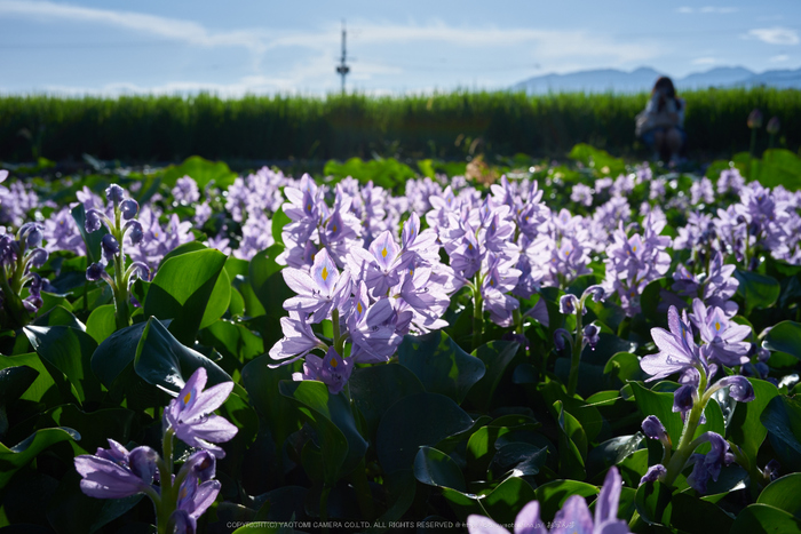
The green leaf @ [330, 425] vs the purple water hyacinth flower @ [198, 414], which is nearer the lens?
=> the purple water hyacinth flower
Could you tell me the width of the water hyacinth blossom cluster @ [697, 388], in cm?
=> approximately 8.1 centimetres
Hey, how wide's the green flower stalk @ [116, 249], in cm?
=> approximately 6.0 centimetres
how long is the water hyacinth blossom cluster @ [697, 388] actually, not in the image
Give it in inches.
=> approximately 5.4 inches
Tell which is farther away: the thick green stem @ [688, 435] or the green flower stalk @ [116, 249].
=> the green flower stalk
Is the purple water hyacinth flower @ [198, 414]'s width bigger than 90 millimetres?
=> no
